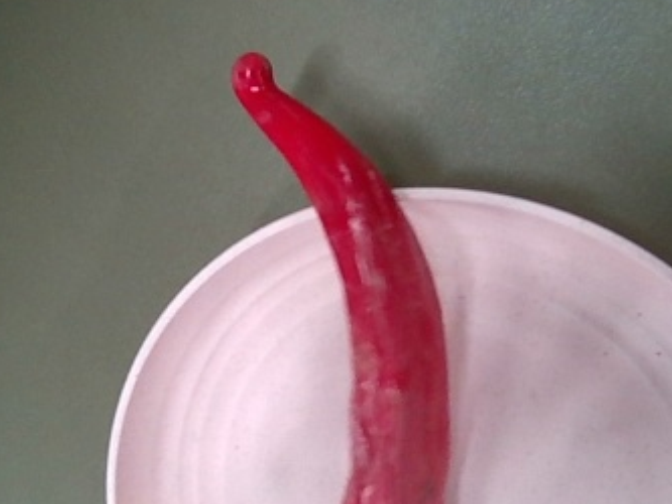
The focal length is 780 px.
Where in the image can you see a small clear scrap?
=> There isn't a small clear scrap in this view.
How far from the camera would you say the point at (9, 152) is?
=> Roughly 0.258 metres
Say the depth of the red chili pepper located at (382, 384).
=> Roughly 0.212 metres
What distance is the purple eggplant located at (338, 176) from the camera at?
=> I don't see any purple eggplant in this image.
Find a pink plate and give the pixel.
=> (624, 442)
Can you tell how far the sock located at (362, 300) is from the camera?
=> I don't see the sock anywhere in the frame.
